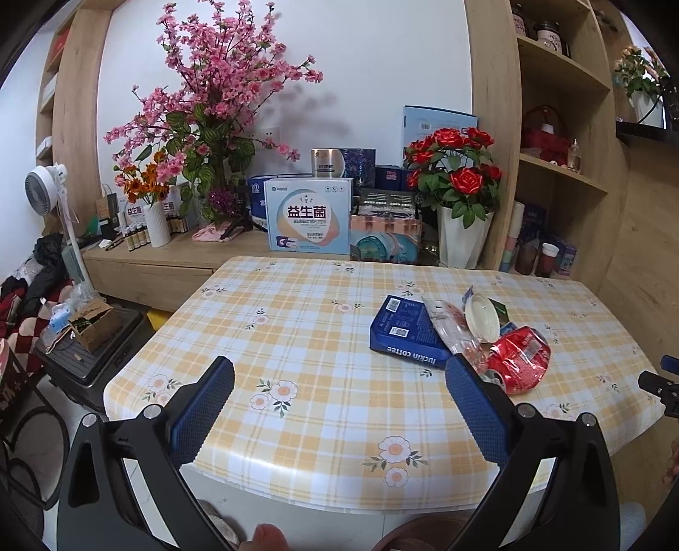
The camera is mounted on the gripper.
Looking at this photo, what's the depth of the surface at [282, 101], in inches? Depth: 33.8 in.
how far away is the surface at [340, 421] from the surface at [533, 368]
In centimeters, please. ~29.3 cm
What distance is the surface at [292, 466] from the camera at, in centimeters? It's 24.4 cm away.
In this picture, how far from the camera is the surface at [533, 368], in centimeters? Close to 29.4 cm.
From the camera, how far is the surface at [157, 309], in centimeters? About 97.6 cm.
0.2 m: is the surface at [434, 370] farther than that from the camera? Yes.
